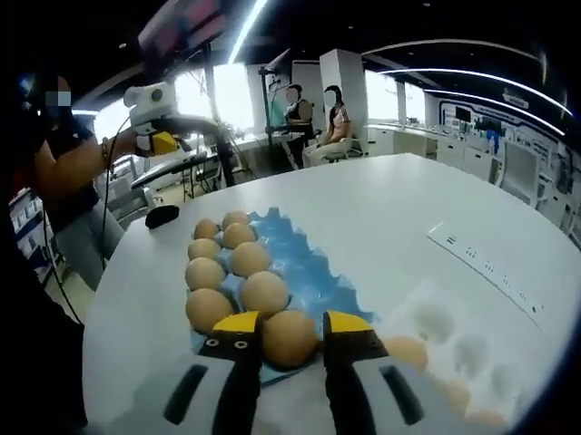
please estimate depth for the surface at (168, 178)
357 cm
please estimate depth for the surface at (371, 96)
426 cm
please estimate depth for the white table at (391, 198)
36 cm
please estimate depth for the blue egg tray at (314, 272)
19 cm
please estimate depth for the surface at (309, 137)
213 cm
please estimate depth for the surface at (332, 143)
184 cm
